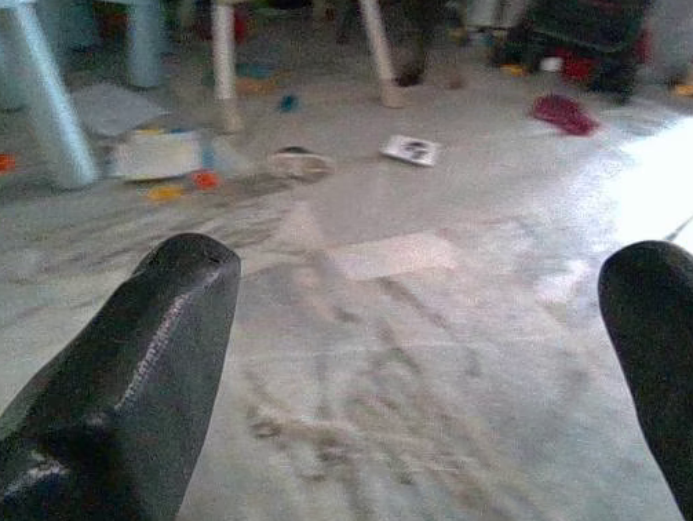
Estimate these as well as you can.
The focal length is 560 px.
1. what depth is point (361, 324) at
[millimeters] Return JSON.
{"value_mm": 1031}
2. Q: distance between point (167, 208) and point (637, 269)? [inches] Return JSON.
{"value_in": 48.2}
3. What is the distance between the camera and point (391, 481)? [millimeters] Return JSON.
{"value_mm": 831}
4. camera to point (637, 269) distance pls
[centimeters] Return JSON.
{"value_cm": 8.9}
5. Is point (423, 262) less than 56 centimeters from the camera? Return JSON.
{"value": false}
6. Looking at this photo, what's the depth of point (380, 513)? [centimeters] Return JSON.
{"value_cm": 79.9}
